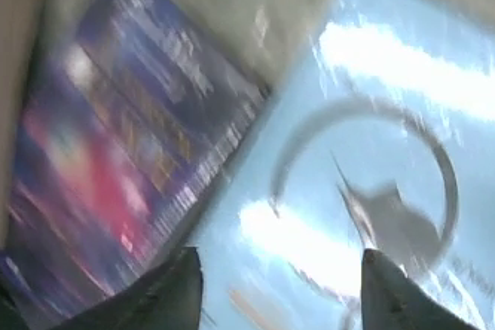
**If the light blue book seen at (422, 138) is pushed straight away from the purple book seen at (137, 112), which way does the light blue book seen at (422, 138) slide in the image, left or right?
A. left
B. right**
B.

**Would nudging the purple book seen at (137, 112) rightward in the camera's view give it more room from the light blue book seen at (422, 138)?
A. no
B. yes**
A.

